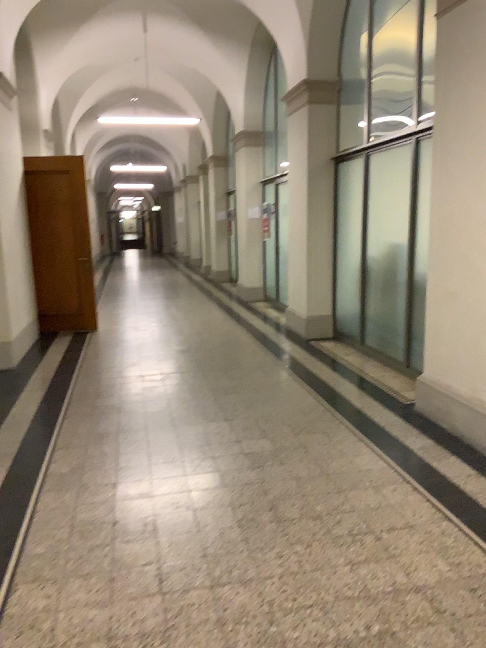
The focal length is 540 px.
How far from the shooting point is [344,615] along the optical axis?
203 cm

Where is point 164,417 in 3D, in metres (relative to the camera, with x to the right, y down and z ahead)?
(-0.58, 0.76, 4.06)

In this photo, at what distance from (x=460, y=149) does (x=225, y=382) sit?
267cm

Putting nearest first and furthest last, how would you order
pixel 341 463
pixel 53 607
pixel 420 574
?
pixel 53 607 < pixel 420 574 < pixel 341 463

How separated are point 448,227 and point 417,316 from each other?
0.70 meters

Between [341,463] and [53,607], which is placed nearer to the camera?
[53,607]

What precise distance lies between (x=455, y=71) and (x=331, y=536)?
2.96 m

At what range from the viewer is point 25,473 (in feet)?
10.6

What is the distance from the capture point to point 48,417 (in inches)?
163

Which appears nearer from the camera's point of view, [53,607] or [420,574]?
[53,607]

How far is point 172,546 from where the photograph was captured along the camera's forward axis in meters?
2.47

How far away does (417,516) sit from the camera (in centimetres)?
269

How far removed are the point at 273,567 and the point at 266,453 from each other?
1162 millimetres

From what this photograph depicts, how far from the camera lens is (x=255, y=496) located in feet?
9.60

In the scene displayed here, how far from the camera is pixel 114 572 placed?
7.54 ft

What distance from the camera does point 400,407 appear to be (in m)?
4.22

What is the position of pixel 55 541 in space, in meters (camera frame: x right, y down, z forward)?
(-0.87, 1.05, 2.52)

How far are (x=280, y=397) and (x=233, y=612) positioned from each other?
251 centimetres

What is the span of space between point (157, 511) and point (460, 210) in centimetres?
275

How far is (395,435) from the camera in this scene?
367 cm

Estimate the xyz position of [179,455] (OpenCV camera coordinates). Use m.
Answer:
(-0.40, 0.88, 3.42)

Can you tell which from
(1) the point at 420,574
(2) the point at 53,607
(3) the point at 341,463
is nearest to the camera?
(2) the point at 53,607
